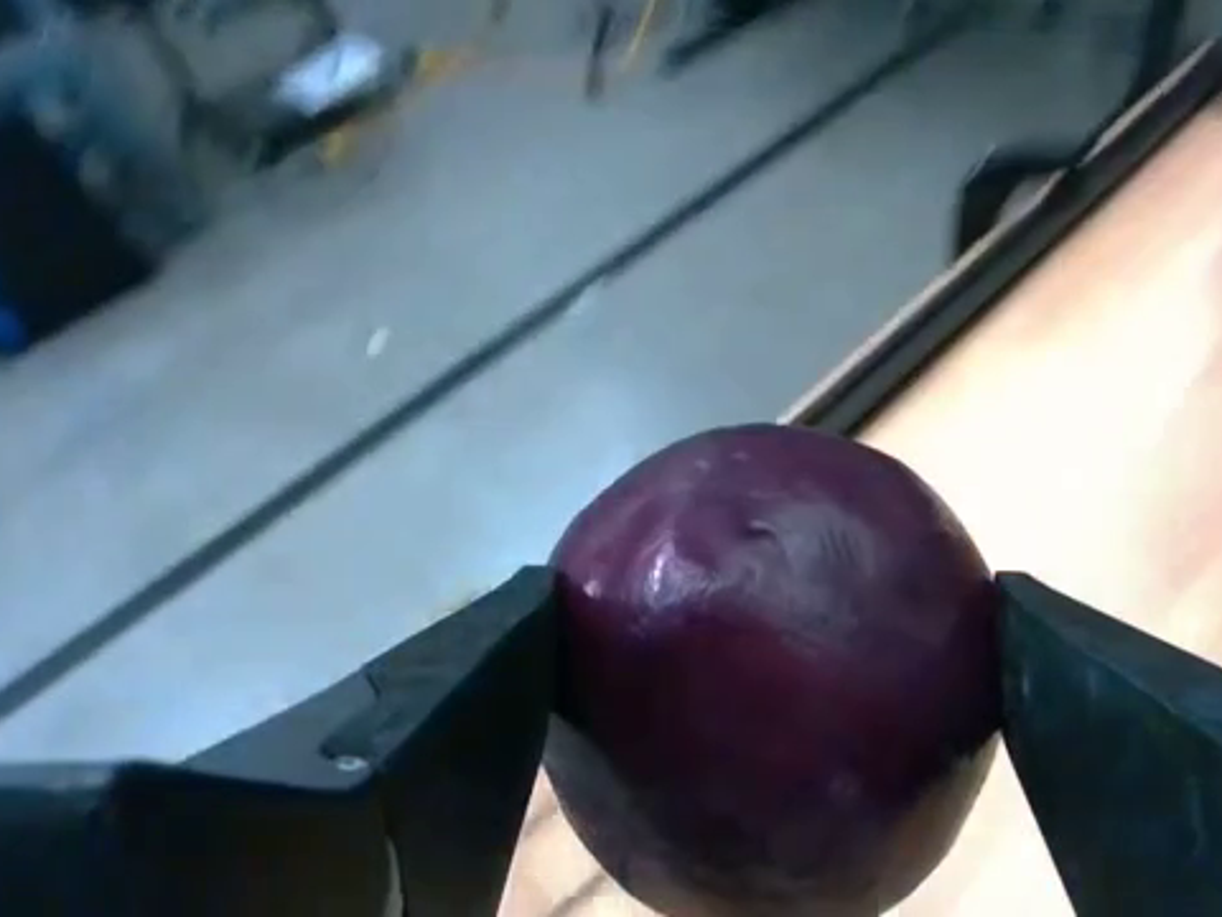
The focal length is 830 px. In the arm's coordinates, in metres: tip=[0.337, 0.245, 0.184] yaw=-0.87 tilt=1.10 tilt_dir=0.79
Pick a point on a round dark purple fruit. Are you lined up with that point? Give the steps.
Round dark purple fruit: at (772, 648)
Spot straight below the gripper: (778, 612)
Offset right in the image ≈ 0.001 m
Offset up in the image ≈ -0.015 m
Image right, in the arm's axes = (cos(yaw), sin(yaw)) = (cos(-0.87), sin(-0.87)) = (0.645, -0.764)
Image up, in the arm's axes = (-sin(yaw), cos(yaw)) = (0.764, 0.645)
Move = offset right × image right + offset up × image up = 0.001 × (0.645, -0.764) + (-0.015) × (0.764, 0.645) = (-0.011, -0.010) m
Goal = tip + move = (0.337, 0.245) + (-0.011, -0.010) = (0.326, 0.235) m
Length of the move = √((-0.011)² + (-0.010)²) = 0.015 m
Lined up (within 0.02 m)? 0.015 < 0.02, so yes
